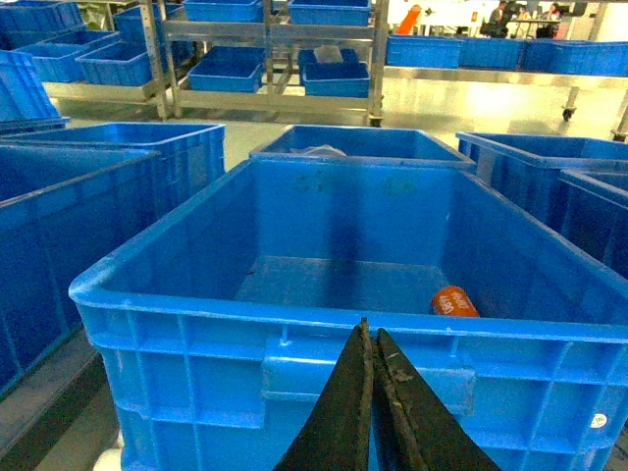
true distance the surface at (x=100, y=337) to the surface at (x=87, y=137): 0.912 m
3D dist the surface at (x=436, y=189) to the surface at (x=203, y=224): 0.352 m
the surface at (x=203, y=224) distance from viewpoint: 0.373 m
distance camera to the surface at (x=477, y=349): 0.193 m
